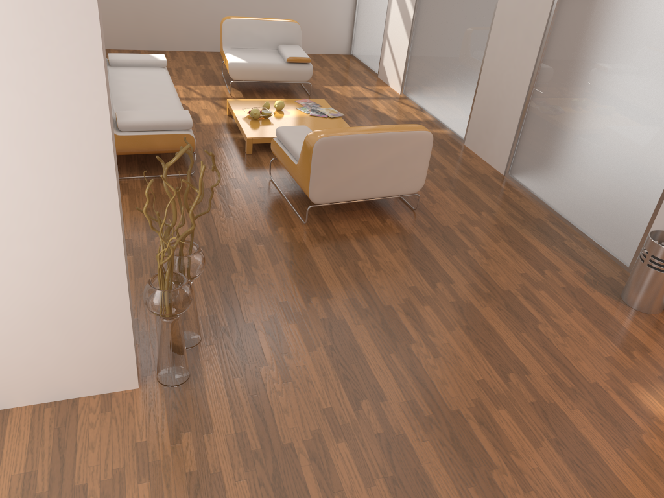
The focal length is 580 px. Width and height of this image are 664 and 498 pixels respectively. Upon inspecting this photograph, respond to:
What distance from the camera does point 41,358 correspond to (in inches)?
92.0

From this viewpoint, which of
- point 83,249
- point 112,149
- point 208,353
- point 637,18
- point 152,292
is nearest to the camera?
point 112,149

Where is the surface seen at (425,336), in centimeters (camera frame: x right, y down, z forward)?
(50, 47, 309)

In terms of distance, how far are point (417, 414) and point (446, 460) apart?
0.84 ft

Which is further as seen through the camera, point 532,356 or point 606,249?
point 606,249

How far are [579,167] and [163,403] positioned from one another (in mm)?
3334

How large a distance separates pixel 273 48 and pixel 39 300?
507cm

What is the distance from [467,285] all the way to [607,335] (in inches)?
32.6

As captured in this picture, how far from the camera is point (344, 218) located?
13.5 ft

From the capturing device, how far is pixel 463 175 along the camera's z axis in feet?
16.4

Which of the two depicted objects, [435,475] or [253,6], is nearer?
[435,475]

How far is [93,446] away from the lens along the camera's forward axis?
230 cm

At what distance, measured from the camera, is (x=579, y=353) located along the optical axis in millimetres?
3099

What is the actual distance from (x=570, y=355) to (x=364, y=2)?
19.8ft

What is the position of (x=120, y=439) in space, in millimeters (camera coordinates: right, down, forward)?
(-862, 777, 2341)

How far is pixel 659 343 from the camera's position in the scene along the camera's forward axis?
10.7 ft

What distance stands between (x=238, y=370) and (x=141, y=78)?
11.4ft

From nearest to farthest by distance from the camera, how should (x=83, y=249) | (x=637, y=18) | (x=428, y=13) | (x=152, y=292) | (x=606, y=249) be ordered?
(x=83, y=249)
(x=152, y=292)
(x=637, y=18)
(x=606, y=249)
(x=428, y=13)

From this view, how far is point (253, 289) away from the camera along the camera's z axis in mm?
3292

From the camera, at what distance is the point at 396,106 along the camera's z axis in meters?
6.46

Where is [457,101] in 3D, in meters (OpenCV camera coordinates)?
(1.25, -1.47, 5.72)

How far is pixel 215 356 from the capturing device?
9.18ft

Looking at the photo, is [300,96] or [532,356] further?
[300,96]
